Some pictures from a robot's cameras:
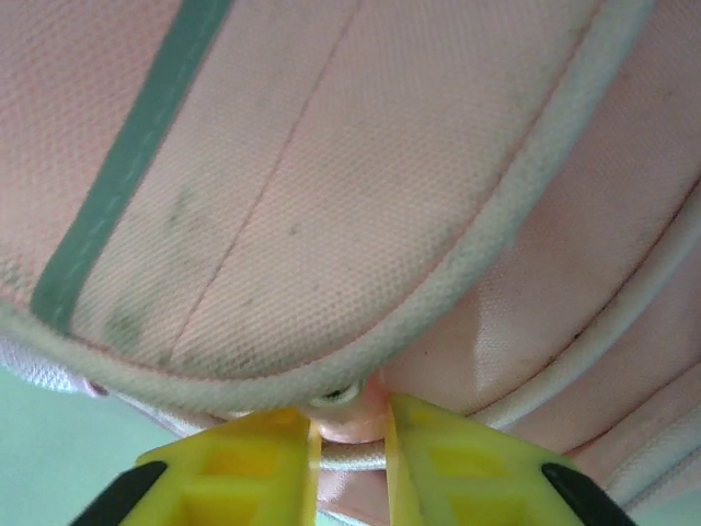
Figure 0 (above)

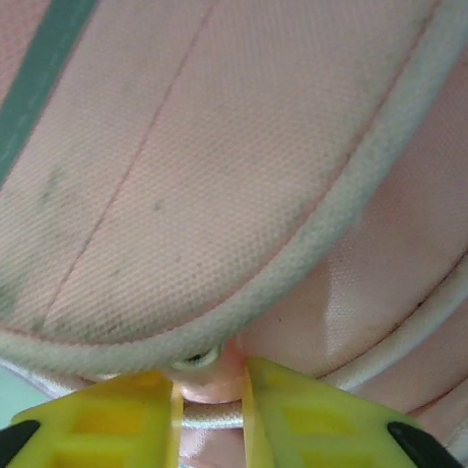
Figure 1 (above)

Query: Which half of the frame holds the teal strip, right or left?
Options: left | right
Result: left
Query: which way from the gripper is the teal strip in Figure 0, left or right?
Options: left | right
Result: left
